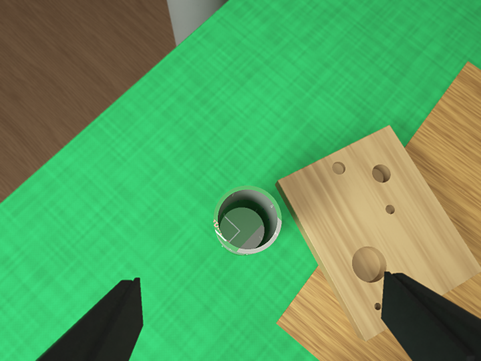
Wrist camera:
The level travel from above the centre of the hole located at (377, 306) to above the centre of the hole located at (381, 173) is 10.1 centimeters.
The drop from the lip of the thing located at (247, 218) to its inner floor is 6.4 centimeters.
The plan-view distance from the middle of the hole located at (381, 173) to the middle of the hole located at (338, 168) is 3.5 centimeters.
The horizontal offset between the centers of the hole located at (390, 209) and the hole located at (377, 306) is 7.3 centimeters.
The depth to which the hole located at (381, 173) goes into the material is 1.3 centimeters.
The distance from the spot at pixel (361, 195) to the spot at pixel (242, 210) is 9.4 centimeters.
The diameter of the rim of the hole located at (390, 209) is 0.7 centimeters.
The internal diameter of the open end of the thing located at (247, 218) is 3.7 centimeters.
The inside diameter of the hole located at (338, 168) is 1.1 centimeters.
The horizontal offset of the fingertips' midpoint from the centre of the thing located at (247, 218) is 3.8 centimeters.
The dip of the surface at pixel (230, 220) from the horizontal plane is 0 degrees.
